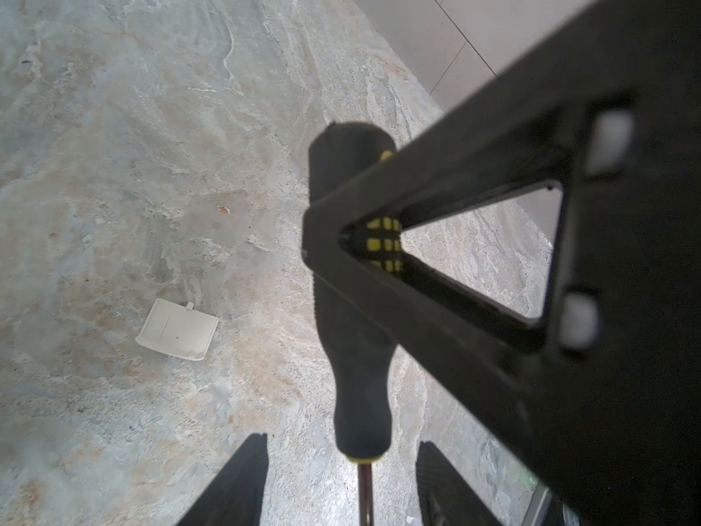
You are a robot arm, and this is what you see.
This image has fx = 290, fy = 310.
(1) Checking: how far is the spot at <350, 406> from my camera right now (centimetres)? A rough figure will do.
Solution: 8 cm
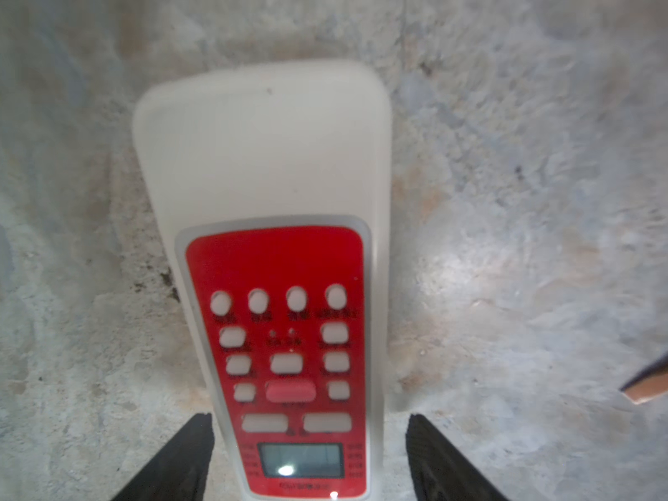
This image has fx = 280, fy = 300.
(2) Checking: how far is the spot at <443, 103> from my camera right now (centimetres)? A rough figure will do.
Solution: 7 cm
